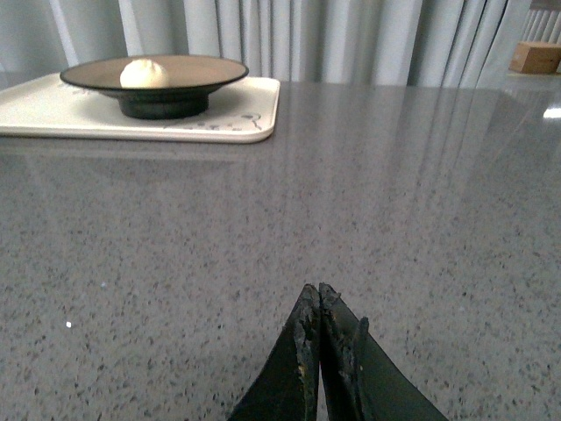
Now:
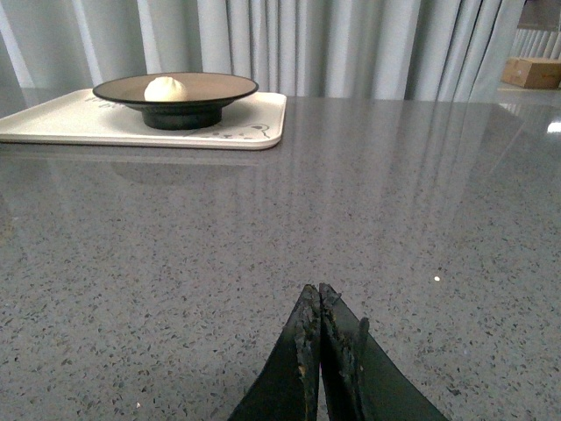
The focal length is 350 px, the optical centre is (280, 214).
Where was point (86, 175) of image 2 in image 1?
[49, 174]
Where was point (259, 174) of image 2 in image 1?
[248, 172]
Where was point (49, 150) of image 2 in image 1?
[10, 143]
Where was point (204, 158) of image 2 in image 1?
[187, 153]
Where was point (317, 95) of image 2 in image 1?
[314, 80]
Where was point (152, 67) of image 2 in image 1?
[132, 48]
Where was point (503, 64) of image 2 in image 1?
[514, 47]
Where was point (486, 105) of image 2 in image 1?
[493, 91]
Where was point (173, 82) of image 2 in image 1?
[153, 65]
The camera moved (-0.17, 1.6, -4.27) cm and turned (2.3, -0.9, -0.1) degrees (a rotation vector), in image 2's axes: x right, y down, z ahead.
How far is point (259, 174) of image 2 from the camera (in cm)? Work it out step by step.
Same point in image 1: (248, 172)
Lens distortion: small
With the camera's turn undone = (248, 172) rotated by (-2.3, 0.9, 0.1) degrees = (254, 186)
Parallax in y = 186 - 174 = 12 px
Pixels from centre = 186 - 214 = -28 px
Depth = (focal length * move down - pixels from centre * move ahead) / parallax = (350 * 1.6 - (-28) * (-4.27)) / 12 = (560 - 119.56) / 12 = 440.44 / 12 = 36.7 cm
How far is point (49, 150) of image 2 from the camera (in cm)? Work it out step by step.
Same point in image 1: (10, 143)
Lens distortion: small
With the camera's turn undone = (10, 143) rotated by (-2.3, 0.9, 0.1) degrees = (21, 158)
Parallax in x = 21 - 49 = -28 px
Pixels from centre = 21 - 280 = -259 px
Depth = (focal length * move right - pixels from centre * move ahead) / parallax = (350 * (-0.17) - (-259) * (-4.27)) / (-28) = (-59.5 - 1105.93) / (-28) = -1165.43 / (-28) = 41.6 cm
